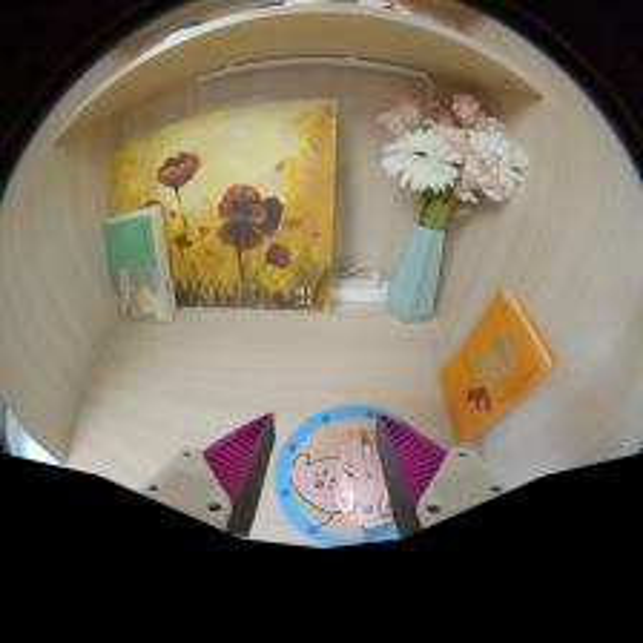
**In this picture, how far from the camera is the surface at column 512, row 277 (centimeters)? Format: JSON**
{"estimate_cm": 26.3}

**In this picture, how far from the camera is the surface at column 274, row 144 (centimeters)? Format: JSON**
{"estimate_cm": 32.6}

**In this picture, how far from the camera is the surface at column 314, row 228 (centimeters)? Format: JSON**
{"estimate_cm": 40.4}

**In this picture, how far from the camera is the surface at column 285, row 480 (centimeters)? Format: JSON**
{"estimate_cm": 27.1}

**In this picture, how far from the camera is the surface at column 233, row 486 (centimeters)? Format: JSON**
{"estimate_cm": 7.7}

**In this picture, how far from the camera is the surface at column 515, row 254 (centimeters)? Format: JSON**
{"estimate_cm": 25.1}

